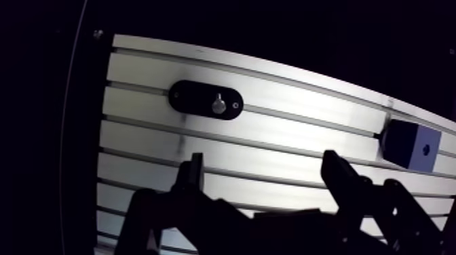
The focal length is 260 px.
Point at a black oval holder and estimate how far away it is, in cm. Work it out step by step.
Position in the image: (190, 97)
Endpoints: (168, 93), (242, 107)
Size in the image = sqrt((242 - 168)^2 + (107 - 93)^2) = 75 px
Physical size ≈ 10.5 cm
Depth = focal length * physical size / size in the image = 260 * 10.5 / 75 = 36.4 cm
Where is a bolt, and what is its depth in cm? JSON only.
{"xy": [218, 104], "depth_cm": 31.4}
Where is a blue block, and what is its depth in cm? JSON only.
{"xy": [404, 141], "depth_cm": 34.7}
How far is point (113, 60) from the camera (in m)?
0.348
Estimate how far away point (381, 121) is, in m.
0.389
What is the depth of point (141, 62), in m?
0.352
